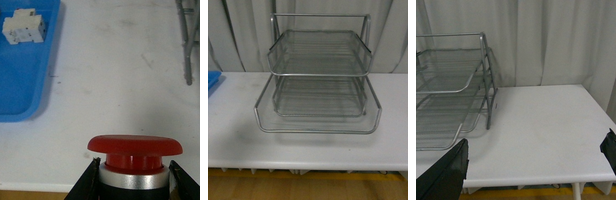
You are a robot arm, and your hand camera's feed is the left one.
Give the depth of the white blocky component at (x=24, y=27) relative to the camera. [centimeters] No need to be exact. 44 centimeters.
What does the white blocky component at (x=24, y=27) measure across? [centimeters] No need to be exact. 9 centimeters.
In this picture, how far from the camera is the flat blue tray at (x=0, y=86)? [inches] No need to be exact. 17 inches.
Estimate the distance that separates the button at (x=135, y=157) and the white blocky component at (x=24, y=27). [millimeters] 452 millimeters.
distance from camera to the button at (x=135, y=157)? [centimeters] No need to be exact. 8 centimeters.
